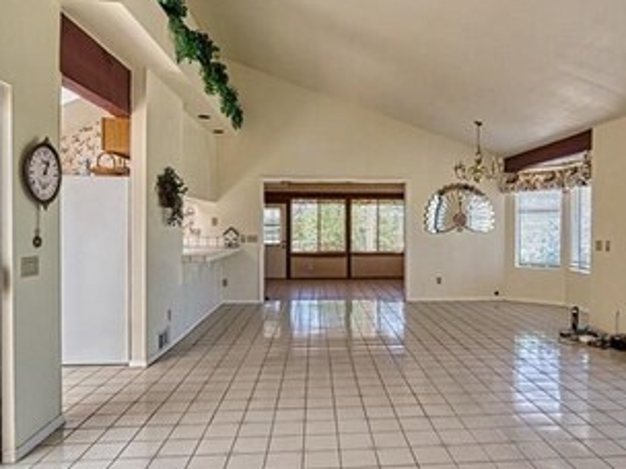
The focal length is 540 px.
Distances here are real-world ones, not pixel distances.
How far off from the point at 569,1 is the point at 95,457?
13.0 ft

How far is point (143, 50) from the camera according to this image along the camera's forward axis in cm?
423

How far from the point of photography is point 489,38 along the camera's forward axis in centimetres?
447

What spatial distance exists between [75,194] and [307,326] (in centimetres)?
319

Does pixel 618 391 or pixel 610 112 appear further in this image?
pixel 610 112

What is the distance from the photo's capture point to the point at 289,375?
15.0 ft

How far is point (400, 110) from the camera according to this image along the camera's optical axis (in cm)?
794

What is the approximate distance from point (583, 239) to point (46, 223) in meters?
6.92

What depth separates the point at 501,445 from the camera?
9.98 feet

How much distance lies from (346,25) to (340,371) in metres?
3.26

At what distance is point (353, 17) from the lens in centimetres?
499

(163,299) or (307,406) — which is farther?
(163,299)

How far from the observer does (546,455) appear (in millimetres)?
2890

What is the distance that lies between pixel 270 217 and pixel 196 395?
8763 millimetres

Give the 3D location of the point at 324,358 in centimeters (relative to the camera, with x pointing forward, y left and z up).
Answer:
(512, -12, -117)

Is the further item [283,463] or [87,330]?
[87,330]

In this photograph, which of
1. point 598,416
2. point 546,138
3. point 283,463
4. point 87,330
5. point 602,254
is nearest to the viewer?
point 283,463

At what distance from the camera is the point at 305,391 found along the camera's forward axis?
4.11 m

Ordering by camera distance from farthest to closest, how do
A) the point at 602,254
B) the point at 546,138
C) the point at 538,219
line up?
the point at 538,219 > the point at 546,138 > the point at 602,254

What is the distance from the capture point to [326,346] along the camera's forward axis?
5648mm

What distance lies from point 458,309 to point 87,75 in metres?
5.85

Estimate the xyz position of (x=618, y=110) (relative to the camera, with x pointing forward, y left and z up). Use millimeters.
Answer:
(5163, -3023, 1227)

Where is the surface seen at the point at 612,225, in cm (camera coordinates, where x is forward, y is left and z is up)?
(558, -319, 10)
